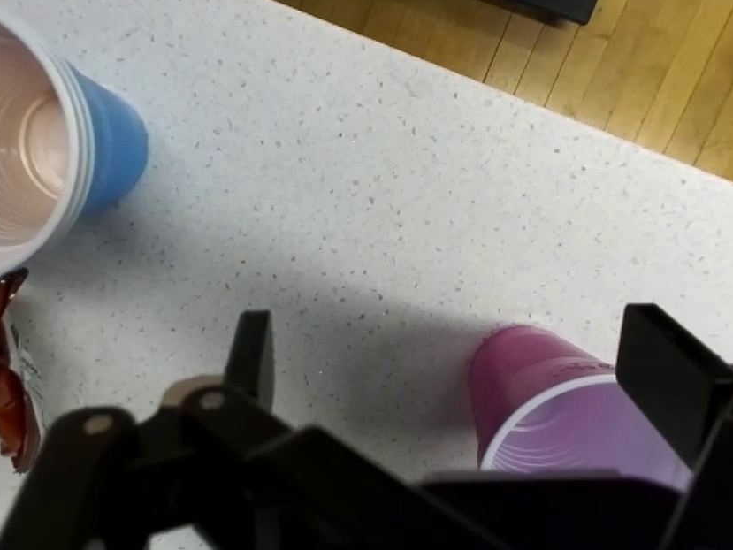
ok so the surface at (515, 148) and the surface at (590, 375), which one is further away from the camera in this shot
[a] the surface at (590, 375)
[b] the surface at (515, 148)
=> [b] the surface at (515, 148)
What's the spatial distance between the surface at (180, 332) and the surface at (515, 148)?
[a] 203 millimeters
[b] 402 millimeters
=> [a] 203 millimeters
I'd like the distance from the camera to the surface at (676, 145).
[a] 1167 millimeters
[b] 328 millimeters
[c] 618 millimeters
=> [a] 1167 millimeters
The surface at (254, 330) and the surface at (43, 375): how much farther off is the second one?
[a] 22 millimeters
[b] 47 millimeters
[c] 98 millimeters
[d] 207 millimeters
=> [d] 207 millimeters
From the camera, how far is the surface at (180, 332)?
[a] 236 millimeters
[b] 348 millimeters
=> [b] 348 millimeters
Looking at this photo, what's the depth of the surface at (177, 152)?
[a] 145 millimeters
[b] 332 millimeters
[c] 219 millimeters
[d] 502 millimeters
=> [b] 332 millimeters
